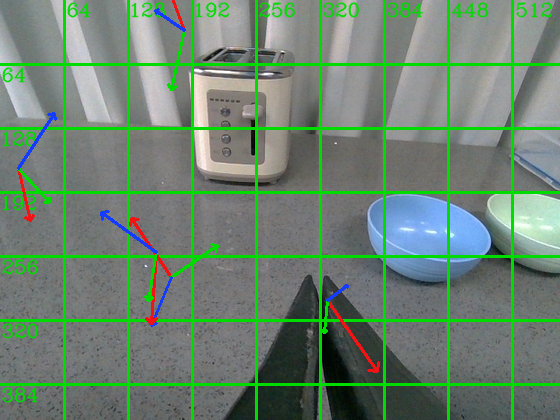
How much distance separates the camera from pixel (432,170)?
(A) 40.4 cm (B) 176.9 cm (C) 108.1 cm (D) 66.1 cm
D

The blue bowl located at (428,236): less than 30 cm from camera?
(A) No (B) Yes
A

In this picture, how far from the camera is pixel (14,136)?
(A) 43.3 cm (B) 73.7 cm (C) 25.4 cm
B

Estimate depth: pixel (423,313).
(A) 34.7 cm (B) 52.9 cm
A

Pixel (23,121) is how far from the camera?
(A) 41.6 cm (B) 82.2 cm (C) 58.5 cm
B

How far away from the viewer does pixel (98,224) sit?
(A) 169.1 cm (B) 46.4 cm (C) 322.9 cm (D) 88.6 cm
B

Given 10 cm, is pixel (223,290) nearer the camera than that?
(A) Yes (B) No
B

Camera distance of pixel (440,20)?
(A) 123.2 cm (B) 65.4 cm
B

